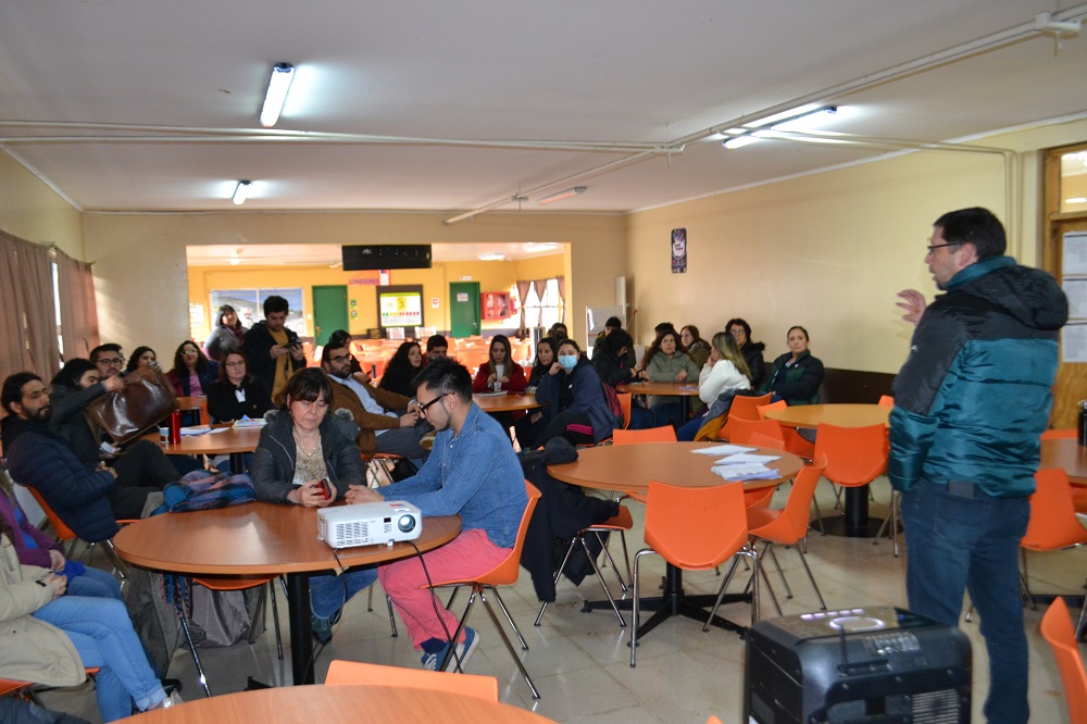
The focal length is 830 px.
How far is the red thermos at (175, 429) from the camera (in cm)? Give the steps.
Edges: (176, 409), (176, 445)
True size across the line of sight ≈ 22.8 cm
Apparent size = 445 − 409 = 36 px
Depth = focal length × true size ÷ apparent size = 830 × 22.8 ÷ 36 = 525.7 cm
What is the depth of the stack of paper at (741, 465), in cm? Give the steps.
Edges: (712, 471), (776, 469)
True size across the line of sight ≈ 30.5 cm
Apparent size = √((776 − 712)² + (471 − 469)²) = 64 px
Depth = focal length × true size ÷ apparent size = 830 × 30.5 ÷ 64 = 395.5 cm
